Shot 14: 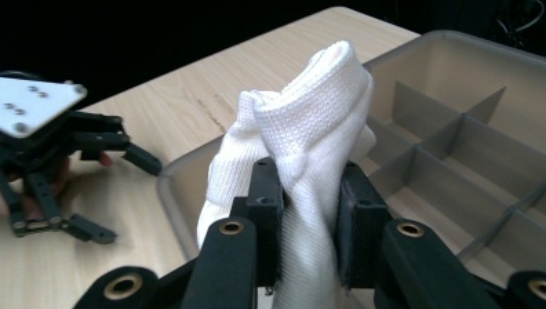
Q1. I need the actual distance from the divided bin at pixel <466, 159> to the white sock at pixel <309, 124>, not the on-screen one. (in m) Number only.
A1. 0.25

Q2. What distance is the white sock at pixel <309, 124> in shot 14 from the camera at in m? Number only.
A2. 0.09

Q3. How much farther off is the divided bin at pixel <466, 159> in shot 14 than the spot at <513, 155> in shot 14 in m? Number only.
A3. 0.04

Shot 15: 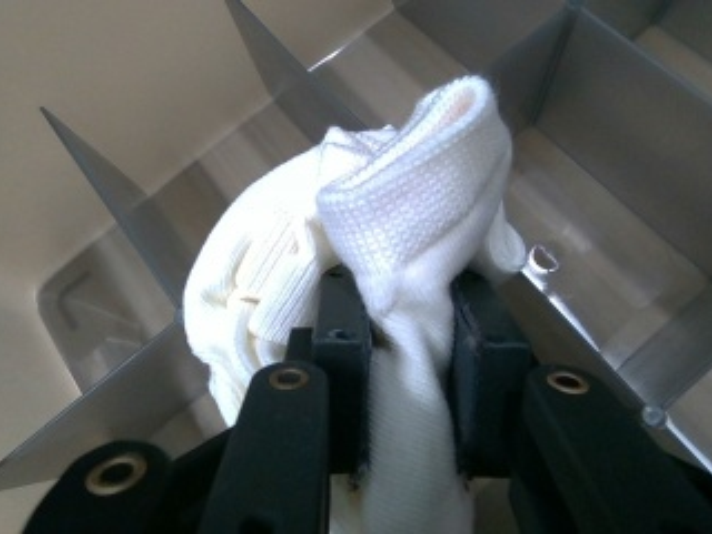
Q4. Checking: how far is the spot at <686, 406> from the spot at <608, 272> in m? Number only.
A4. 0.04

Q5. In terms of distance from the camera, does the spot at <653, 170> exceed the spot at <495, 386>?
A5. Yep.

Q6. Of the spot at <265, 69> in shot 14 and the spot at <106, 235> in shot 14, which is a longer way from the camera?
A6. spot at <265, 69> in shot 14

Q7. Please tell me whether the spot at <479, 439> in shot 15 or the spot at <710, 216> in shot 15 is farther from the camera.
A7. spot at <710, 216> in shot 15

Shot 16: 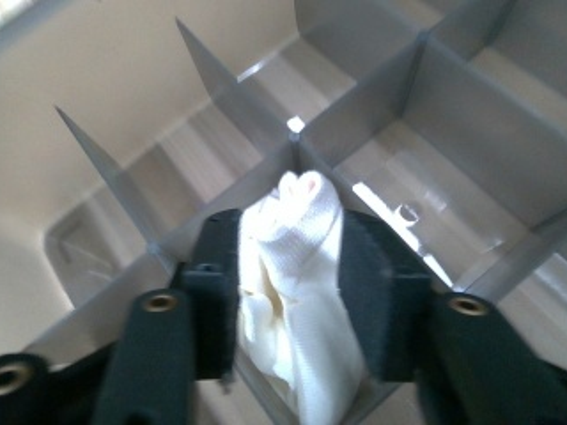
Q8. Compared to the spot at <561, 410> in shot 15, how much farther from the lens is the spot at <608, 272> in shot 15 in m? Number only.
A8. 0.08

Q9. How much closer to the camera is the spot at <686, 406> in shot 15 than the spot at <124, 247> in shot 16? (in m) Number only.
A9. 0.04

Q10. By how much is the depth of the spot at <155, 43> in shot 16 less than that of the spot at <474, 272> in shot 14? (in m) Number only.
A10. 0.06

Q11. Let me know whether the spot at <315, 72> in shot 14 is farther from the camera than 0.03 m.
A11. Yep.

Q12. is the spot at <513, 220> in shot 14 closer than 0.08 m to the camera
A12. Nope.

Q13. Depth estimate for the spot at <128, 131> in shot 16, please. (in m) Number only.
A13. 0.17

